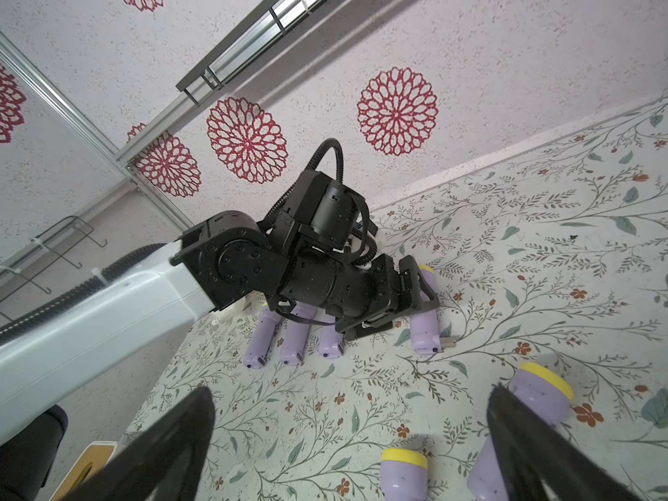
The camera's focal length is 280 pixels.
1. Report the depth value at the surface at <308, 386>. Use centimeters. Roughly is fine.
45 centimeters
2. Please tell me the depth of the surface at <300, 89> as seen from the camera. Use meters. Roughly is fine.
0.60 meters
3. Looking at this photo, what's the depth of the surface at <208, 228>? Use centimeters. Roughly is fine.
24 centimeters
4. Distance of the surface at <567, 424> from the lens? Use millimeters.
245 millimeters
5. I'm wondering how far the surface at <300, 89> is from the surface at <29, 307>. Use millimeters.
717 millimeters
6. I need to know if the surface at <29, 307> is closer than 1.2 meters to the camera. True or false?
true
